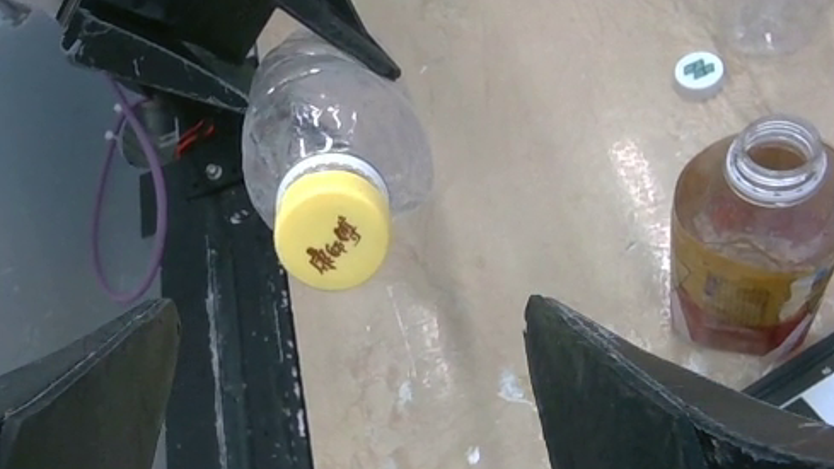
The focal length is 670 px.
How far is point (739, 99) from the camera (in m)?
0.424
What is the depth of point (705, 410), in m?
0.083
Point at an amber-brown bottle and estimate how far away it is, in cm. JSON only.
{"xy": [763, 200], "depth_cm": 23.8}
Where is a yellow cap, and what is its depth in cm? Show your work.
Pixel: (331, 234)
Opposite edges: (332, 171), (332, 289)
Size in pixels = 289 - 171 = 118 px
Real size: about 2.9 cm
Distance = focal length * real size / size in pixels = 670 * 2.9 / 118 = 16.5 cm
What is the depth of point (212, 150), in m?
0.583
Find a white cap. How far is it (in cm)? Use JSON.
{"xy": [700, 72], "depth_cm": 43.0}
